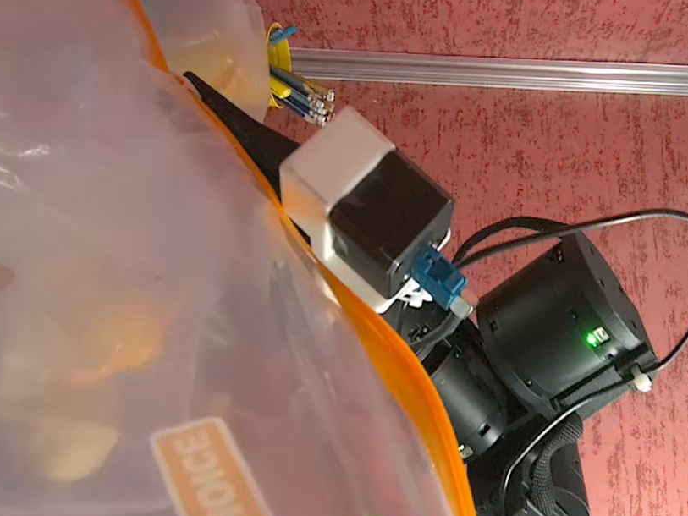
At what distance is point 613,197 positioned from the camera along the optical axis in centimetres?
86.4

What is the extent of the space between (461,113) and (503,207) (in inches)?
6.59

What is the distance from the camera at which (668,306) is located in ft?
2.658

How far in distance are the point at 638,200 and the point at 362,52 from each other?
0.505 metres

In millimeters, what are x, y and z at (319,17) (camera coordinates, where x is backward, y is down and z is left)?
(-883, -332, 27)

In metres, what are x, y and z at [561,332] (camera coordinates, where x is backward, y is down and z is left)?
(-0.241, 0.031, -0.097)

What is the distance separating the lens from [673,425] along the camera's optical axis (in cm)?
77.2

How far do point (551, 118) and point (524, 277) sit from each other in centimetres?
74.2

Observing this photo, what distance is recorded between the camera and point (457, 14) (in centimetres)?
82.4

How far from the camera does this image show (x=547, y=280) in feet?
0.806

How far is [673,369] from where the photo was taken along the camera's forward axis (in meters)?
0.789

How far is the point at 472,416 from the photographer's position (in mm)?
271

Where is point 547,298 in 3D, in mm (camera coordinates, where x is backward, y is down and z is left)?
(-244, 17, -92)

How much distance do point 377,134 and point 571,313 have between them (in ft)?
0.411

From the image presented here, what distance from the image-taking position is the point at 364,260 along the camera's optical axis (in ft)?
0.542

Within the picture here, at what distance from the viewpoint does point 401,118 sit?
3.139ft
